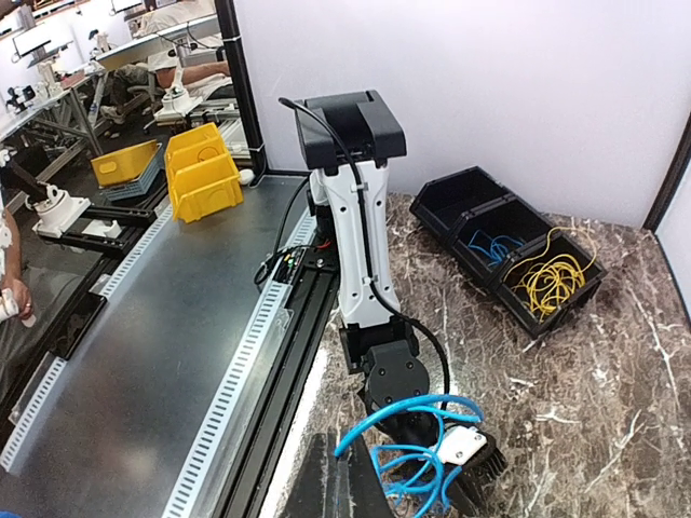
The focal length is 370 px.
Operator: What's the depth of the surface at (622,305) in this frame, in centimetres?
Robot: roughly 54.1 centimetres
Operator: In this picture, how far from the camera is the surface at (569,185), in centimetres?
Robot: roughly 72.6 centimetres
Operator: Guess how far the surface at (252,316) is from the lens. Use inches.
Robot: roughly 24.1 inches
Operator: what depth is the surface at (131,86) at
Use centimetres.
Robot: roughly 290.1 centimetres
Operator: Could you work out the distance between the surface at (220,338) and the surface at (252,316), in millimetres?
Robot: roughly 65 millimetres
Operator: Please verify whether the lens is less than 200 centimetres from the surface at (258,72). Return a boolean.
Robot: true
